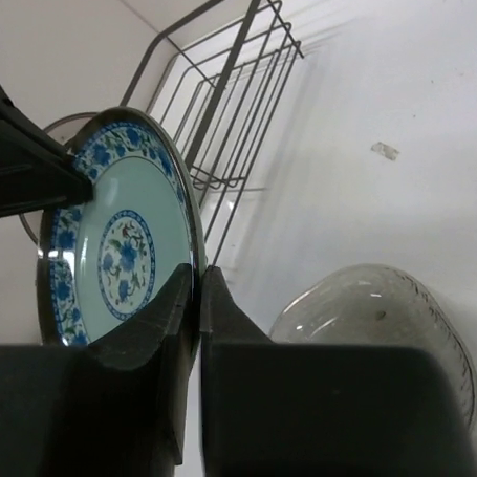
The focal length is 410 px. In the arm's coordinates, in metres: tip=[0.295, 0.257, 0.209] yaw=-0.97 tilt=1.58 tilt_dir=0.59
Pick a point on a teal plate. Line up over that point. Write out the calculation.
Teal plate: at (111, 251)
Going straight down, the gripper lands at: (429, 397)
Gap right in the picture ≈ -0.067 m
Gap up in the picture ≈ 0.044 m
Picture right, in the arm's axes = (cos(yaw), sin(yaw)) = (cos(-0.97), sin(-0.97)) = (0.565, -0.825)
Picture up, in the arm's axes = (-sin(yaw), cos(yaw)) = (0.825, 0.565)
Move = gap right × picture right + gap up × picture up = -0.067 × (0.565, -0.825) + 0.044 × (0.825, 0.565) = (-0.002, 0.080) m
Target = tip + move = (0.295, 0.257) + (-0.002, 0.080) = (0.293, 0.337) m
Distance to move = √((-0.002)² + 0.080²) = 0.080 m
Lined up to begin with (within 0.02 m)? 0.080 ≥ 0.02, so no
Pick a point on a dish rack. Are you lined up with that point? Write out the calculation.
Dish rack: at (220, 88)
Going straight down, the gripper lands at: (429, 397)
Gap right in the picture ≈ -0.061 m
Gap up in the picture ≈ 0.279 m
Picture right, in the arm's axes = (cos(yaw), sin(yaw)) = (cos(-0.97), sin(-0.97)) = (0.565, -0.825)
Picture up, in the arm's axes = (-sin(yaw), cos(yaw)) = (0.825, 0.565)
Move = gap right × picture right + gap up × picture up = -0.061 × (0.565, -0.825) + 0.279 × (0.825, 0.565) = (0.196, 0.208) m
Target = tip + move = (0.295, 0.257) + (0.196, 0.208) = (0.491, 0.465) m
Distance to move = √(0.196² + 0.208²) = 0.286 m
Lined up (within 0.02 m)? 0.286 ≥ 0.02, so no
